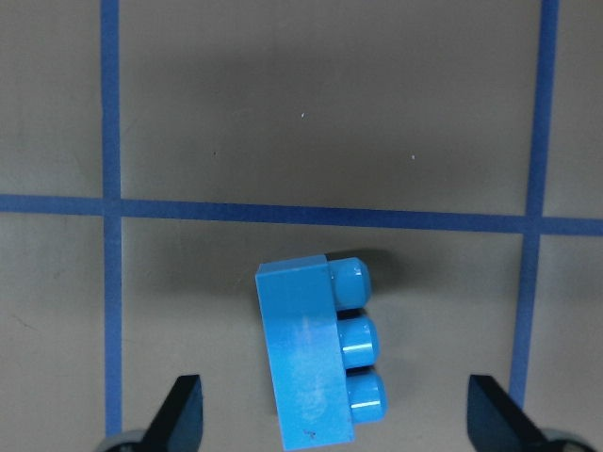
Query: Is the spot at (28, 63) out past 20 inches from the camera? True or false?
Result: False
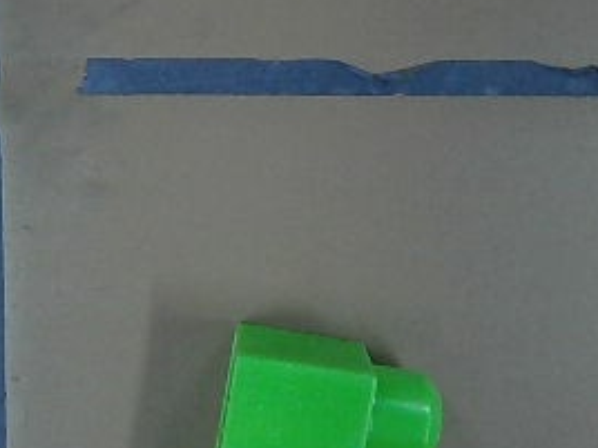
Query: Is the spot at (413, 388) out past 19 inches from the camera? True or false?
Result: False
